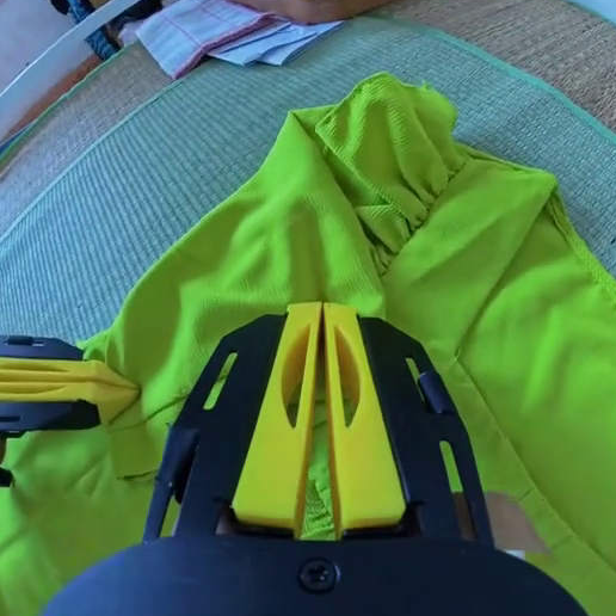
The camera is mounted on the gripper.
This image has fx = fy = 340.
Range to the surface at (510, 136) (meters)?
0.281

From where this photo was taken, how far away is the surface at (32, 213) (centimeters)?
49.8

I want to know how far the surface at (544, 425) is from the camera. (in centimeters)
19.7

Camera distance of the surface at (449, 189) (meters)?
0.258

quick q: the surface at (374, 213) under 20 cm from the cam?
no

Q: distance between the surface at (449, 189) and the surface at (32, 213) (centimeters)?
68.9

